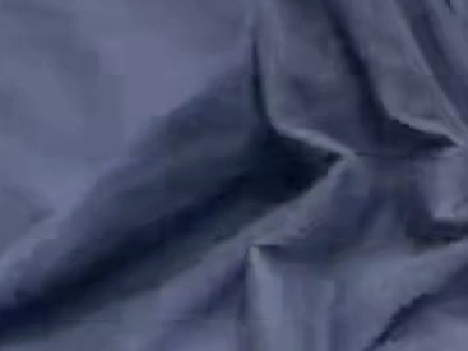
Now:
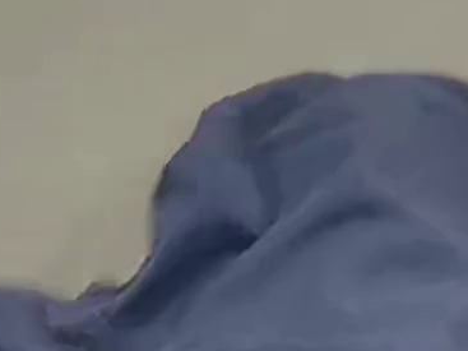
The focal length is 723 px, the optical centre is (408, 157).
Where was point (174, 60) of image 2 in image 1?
out of view
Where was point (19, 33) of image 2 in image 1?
out of view
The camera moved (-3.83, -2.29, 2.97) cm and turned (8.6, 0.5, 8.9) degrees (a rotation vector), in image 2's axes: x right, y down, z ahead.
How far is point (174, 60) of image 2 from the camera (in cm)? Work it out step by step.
In image 1: out of view, so can't triangulate
Depth ≈ 35.4 cm
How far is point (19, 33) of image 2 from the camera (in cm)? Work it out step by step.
In image 1: out of view, so can't triangulate
Depth ≈ 38.1 cm
